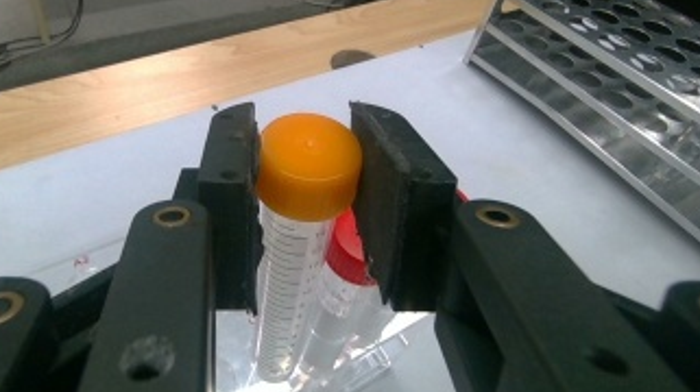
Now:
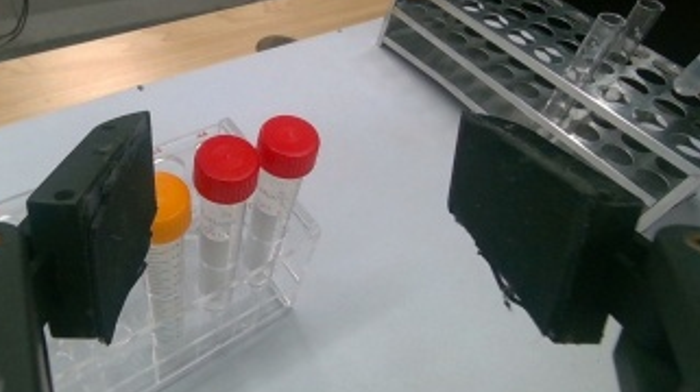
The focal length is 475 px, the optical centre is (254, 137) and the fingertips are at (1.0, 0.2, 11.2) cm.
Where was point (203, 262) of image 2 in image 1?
[317, 333]
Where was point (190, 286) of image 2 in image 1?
[298, 351]
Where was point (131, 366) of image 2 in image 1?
out of view
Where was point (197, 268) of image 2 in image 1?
[308, 337]
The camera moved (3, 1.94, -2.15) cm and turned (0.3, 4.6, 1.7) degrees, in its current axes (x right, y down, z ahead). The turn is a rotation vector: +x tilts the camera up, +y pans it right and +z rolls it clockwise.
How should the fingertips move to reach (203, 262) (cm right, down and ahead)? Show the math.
In image 1: (317, 333)
Lens distortion: small
Without the rotation = (317, 333) rotated by (-0.3, -4.6, -1.7) degrees = (284, 333)
Disparity in x = 284 - 203 = 81 px
Pixels from centre = 284 - 254 = 30 px
Depth = (focal length · move right - pixels from centre · move ahead) / disparity = (475 · 3 - 30 · (-2.15)) / 81 = (1425 - (-64.5)) / 81 = 1489.5 / 81 = 18.4 cm
Right of the camera = (x - centre x) · depth / focal length = (203 - 254) · 18.4 / 475 = -2.0 cm
Down from the camera = (y - centre y) · depth / focal length = (262 - 137) · 18.4 / 475 = 4.8 cm
Offset = (right, down, depth) - fingertips = (-2.0, 4.8, 18.4) - (1.0, 0.2, 11.2) = (-3.0, 4.6, 7.2) cm
Between the fingers? no
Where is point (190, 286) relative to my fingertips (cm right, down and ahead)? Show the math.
In image 1: (298, 351)
Lens distortion: small
Without the rotation = (298, 351) rotated by (-0.3, -4.6, -1.7) degrees = (266, 352)
Disparity in x = 266 - 190 = 76 px
Pixels from centre = 266 - 254 = 12 px
Depth = (focal length · move right - pixels from centre · move ahead) / disparity = (475 · 3 - 12 · (-2.15)) / 76 = (1425 - (-25.8)) / 76 = 1450.8 / 76 = 19.1 cm
Right of the camera = (x - centre x) · depth / focal length = (190 - 254) · 19.1 / 475 = -2.6 cm
Down from the camera = (y - centre y) · depth / focal length = (286 - 137) · 19.1 / 475 = 6.0 cm
Offset = (right, down, depth) - fingertips = (-2.6, 6.0, 19.1) - (1.0, 0.2, 11.2) = (-3.6, 5.8, 7.9) cm
Between the fingers? no
